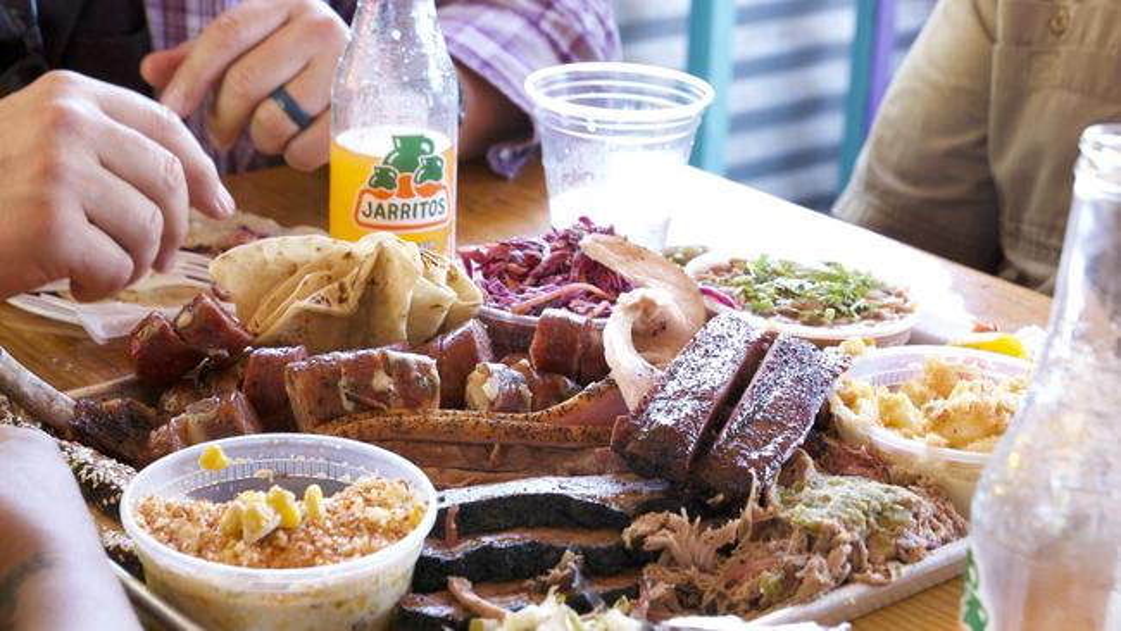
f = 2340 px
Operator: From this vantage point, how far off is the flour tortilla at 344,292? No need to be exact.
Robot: 45in
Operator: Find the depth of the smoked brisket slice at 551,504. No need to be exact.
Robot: 40in
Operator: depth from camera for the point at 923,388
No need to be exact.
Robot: 44in
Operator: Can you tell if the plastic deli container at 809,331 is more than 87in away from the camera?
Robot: No
